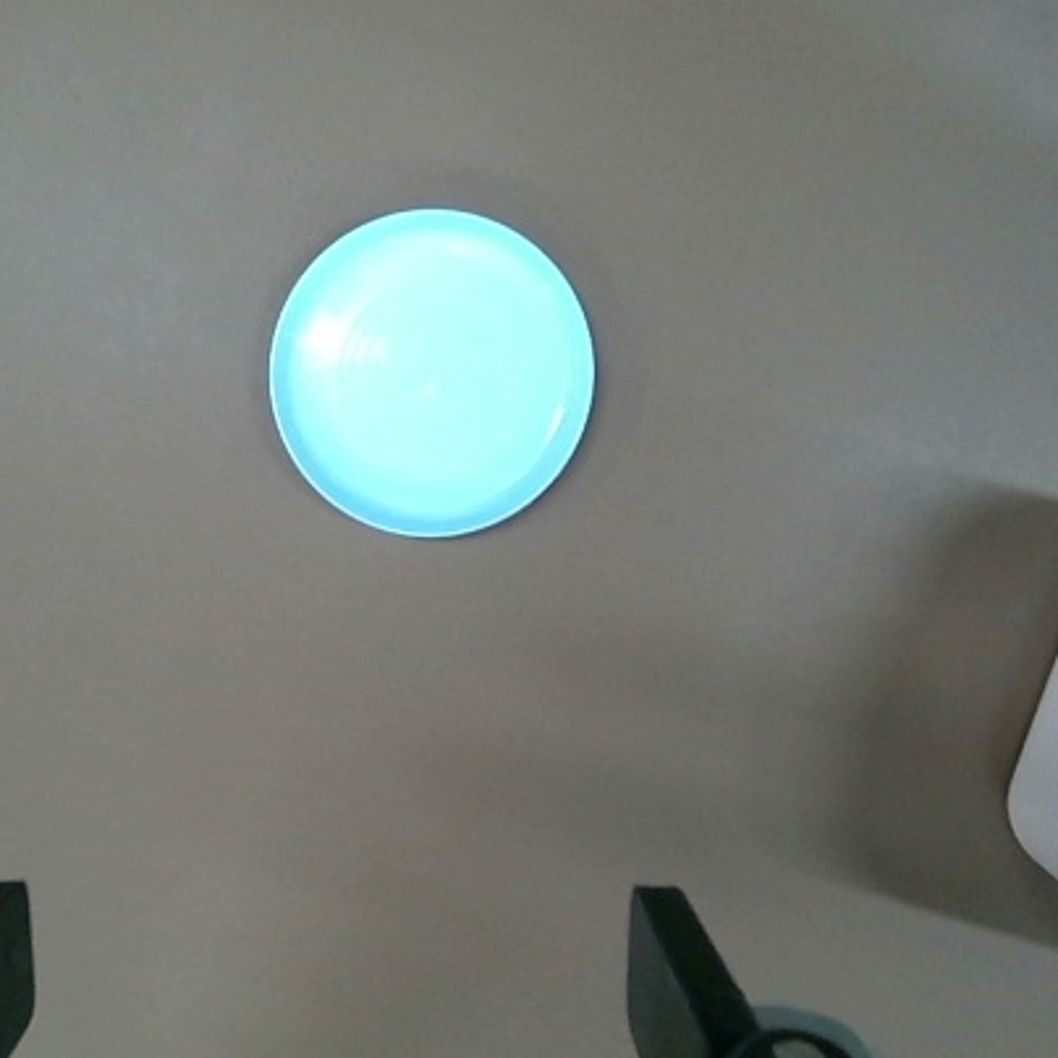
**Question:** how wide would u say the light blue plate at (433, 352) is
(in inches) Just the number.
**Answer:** 7.3

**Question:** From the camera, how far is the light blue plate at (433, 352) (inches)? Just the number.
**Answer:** 23.3

